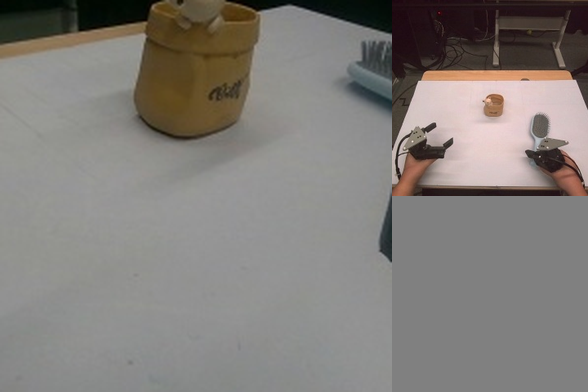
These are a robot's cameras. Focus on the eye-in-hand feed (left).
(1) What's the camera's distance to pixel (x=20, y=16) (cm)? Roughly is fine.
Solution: 162cm
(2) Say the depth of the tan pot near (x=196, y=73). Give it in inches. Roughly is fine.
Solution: 11in
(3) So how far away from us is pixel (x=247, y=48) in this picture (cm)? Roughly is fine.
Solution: 29cm
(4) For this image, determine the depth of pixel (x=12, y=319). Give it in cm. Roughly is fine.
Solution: 16cm
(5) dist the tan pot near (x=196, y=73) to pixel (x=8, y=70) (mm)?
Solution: 198mm
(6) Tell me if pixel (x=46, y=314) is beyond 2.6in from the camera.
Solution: yes
